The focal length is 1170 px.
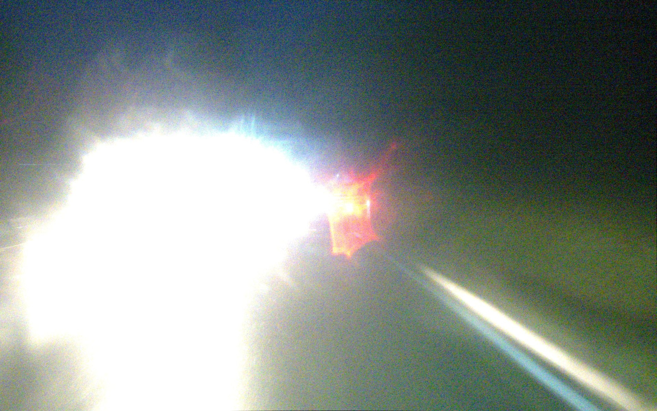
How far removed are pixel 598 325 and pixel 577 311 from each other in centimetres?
84

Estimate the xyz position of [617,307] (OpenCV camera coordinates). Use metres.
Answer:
(3.33, 1.21, 13.43)

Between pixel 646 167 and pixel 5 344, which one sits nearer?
pixel 5 344

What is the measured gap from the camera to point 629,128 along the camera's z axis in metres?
25.3

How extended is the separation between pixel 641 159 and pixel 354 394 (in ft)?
56.1

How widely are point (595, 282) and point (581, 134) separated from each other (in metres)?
17.0

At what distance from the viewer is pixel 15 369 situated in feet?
31.5

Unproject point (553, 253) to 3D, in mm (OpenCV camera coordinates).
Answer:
(3598, 820, 18535)

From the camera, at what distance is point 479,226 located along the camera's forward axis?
26330mm

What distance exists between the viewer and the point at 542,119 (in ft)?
112

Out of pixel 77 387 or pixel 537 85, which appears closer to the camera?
pixel 77 387

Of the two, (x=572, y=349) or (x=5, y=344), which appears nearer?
(x=5, y=344)

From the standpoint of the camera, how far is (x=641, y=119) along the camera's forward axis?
2444 centimetres

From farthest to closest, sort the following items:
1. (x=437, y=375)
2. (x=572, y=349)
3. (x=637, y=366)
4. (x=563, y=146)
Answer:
1. (x=563, y=146)
2. (x=572, y=349)
3. (x=437, y=375)
4. (x=637, y=366)

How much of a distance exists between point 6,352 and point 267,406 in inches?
110

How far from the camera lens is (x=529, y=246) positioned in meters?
21.0

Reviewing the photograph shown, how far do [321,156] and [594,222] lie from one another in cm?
896

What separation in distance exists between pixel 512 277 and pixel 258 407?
35.2 ft

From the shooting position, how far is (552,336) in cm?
1097

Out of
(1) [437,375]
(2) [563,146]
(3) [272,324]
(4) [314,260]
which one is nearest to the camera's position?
(1) [437,375]

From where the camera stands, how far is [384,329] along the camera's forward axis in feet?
39.9

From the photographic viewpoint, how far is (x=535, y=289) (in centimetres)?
1547

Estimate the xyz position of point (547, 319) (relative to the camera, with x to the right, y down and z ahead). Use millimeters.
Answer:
(2270, 1202, 12031)
